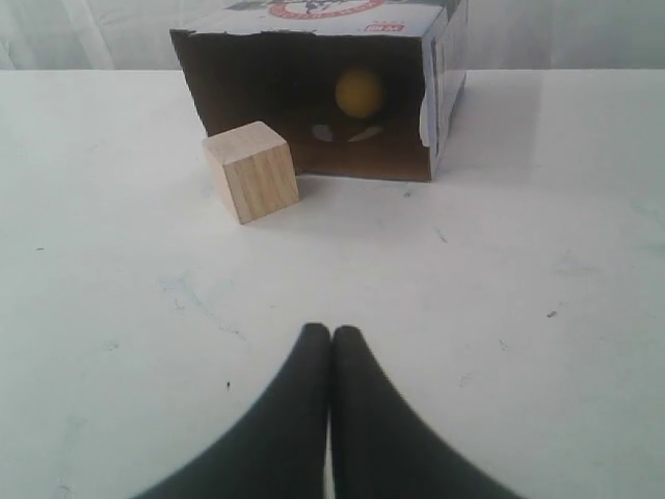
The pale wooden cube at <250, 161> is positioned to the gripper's left.
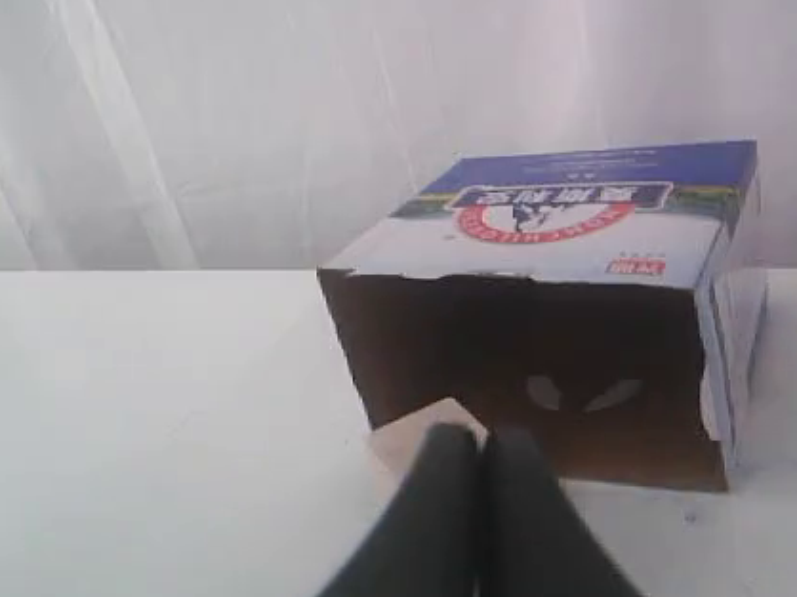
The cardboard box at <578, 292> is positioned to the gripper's right.
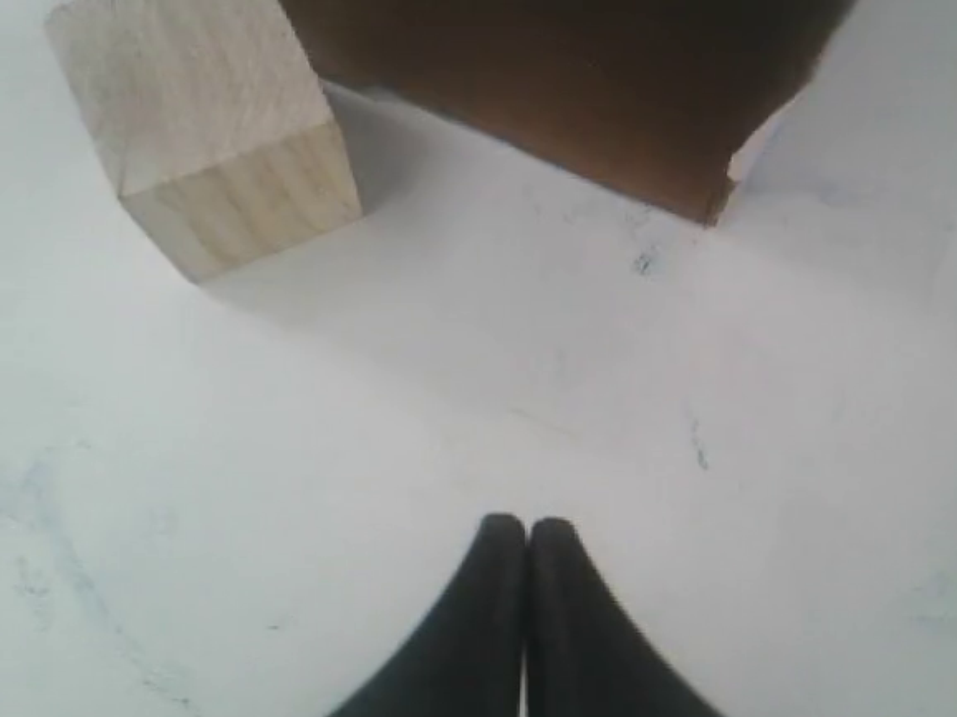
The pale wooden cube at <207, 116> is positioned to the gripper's left.
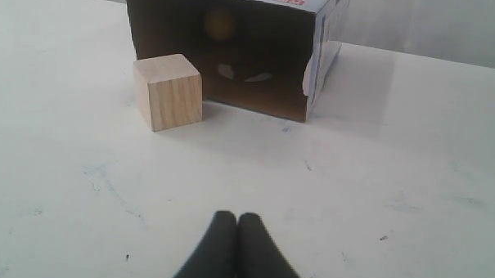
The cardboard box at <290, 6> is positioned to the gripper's right.
